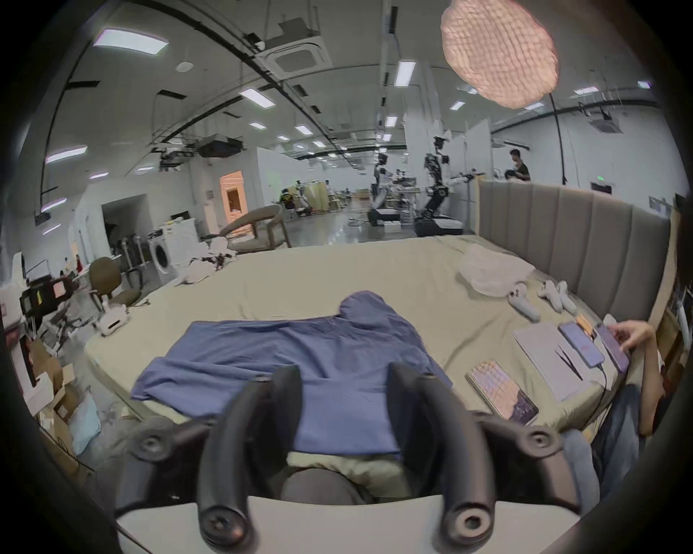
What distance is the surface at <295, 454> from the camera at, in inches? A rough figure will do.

Approximately 8 in.

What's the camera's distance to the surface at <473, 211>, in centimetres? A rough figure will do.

295 cm or so.

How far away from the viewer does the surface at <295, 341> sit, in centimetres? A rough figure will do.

Around 45 cm.

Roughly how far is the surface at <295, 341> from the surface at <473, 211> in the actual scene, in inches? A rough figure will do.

Around 142 in.

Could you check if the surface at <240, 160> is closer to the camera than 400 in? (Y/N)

Y

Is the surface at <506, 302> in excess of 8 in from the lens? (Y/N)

Y

